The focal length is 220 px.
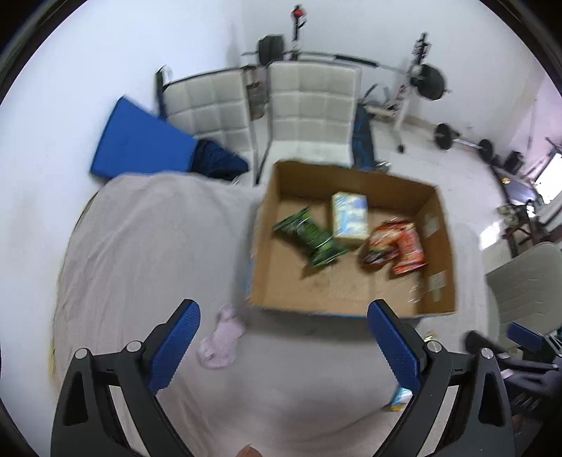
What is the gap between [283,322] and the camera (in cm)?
35.5

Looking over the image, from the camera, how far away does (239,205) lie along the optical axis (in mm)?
460

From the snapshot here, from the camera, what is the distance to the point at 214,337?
332mm

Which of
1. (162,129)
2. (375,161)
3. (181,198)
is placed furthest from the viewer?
(375,161)

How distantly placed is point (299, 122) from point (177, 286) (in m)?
0.89

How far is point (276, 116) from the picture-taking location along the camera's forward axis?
0.90 m

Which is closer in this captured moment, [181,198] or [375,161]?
[181,198]

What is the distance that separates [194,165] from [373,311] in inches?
36.37

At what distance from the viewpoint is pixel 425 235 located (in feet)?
1.26

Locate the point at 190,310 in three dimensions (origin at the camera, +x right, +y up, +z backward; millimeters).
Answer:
(-46, -37, -98)

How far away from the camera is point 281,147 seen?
0.99 meters

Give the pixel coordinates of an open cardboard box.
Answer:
(267, 246)

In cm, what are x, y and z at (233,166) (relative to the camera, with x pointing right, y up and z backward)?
(-21.4, 30.7, -88.5)

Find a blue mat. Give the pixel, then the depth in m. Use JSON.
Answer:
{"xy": [137, 143], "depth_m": 0.581}

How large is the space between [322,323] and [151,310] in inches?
13.09

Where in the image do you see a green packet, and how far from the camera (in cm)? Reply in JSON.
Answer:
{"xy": [309, 238], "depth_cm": 38.1}

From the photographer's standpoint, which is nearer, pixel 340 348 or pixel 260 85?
pixel 340 348

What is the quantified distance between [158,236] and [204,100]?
67.4 cm

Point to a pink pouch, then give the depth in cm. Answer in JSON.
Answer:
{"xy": [221, 337], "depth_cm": 32.0}

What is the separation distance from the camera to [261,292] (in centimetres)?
34.6

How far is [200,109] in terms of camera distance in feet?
2.57
